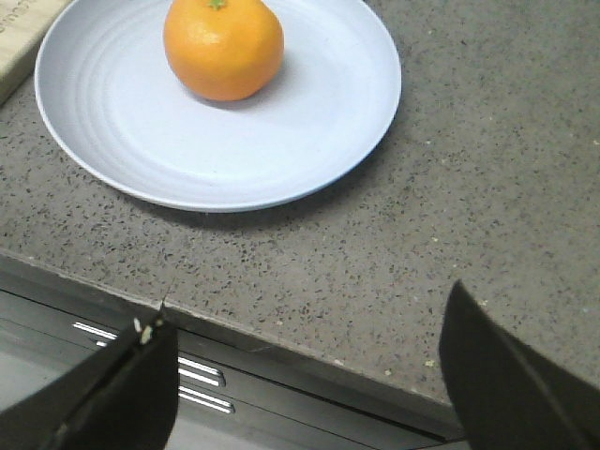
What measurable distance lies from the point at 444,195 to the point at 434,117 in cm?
6.5

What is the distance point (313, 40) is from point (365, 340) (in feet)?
0.723

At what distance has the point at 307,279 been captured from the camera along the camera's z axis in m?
0.256

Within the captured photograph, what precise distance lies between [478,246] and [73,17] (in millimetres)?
298

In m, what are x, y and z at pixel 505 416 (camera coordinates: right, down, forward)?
(0.037, 0.036, 0.083)

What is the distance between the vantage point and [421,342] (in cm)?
24.3

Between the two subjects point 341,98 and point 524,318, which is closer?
point 524,318

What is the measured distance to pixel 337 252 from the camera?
0.872ft

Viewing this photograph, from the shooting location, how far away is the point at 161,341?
4.09 inches

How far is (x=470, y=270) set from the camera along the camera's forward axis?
0.266 m

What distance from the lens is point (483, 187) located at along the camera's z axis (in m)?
0.297

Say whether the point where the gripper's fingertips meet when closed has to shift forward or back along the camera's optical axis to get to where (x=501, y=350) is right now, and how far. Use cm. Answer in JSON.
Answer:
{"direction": "back", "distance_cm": 2.9}

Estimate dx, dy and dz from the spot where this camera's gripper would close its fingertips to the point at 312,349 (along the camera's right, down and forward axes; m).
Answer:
(0.005, 0.037, 0.121)

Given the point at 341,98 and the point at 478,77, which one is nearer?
the point at 341,98

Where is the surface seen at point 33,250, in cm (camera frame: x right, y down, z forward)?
(-14.4, 2.0, 25.4)

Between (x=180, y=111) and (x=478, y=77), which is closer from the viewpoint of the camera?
(x=180, y=111)

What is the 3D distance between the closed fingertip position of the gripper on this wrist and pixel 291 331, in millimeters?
128

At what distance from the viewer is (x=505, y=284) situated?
0.263 metres

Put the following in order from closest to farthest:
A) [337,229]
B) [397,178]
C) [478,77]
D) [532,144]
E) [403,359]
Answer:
[403,359] < [337,229] < [397,178] < [532,144] < [478,77]

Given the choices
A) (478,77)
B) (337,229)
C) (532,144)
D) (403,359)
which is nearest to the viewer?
(403,359)

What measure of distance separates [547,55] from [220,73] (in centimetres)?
26.1

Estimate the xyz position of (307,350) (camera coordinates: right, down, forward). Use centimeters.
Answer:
(0.5, 7.0, 23.7)

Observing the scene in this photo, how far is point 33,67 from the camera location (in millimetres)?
318

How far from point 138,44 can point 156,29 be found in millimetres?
19

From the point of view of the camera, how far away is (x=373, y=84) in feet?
1.024

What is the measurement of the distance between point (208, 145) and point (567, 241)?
228 millimetres

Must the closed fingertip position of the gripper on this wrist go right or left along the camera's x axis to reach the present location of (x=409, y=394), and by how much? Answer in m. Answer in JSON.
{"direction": "right", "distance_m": 0.053}
